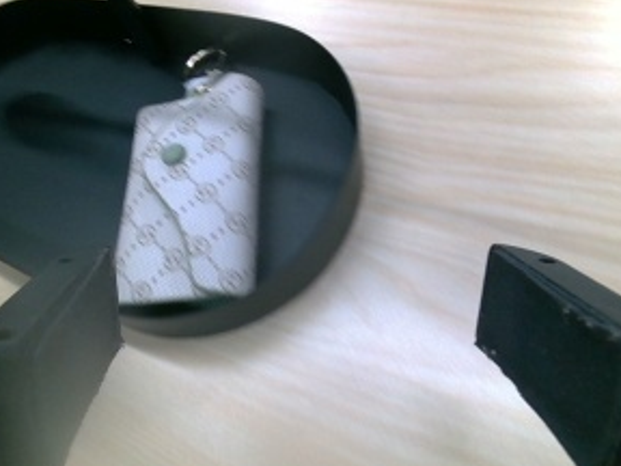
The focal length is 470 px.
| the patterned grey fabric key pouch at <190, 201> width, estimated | 0.06 metres. |
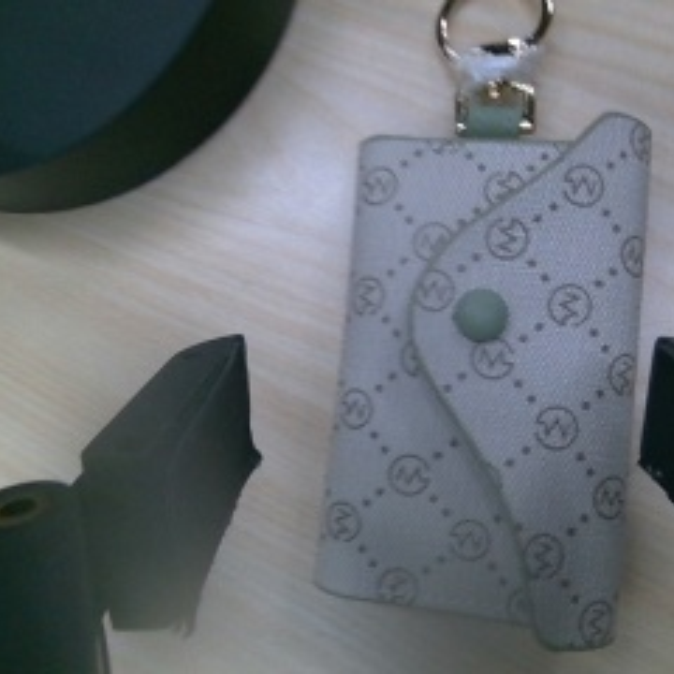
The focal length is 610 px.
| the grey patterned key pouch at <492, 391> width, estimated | 0.06 metres. |
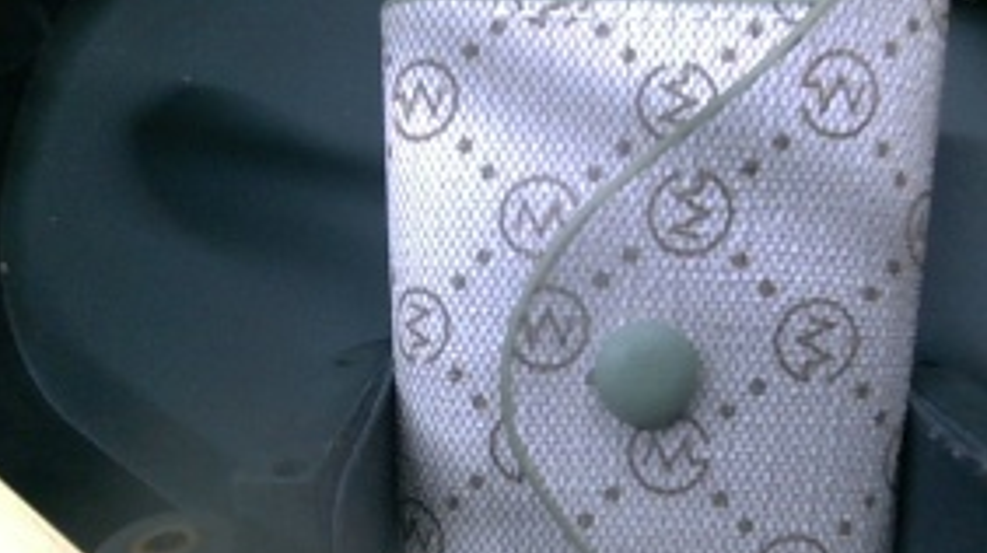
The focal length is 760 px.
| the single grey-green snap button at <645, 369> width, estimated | 0.01 metres. |
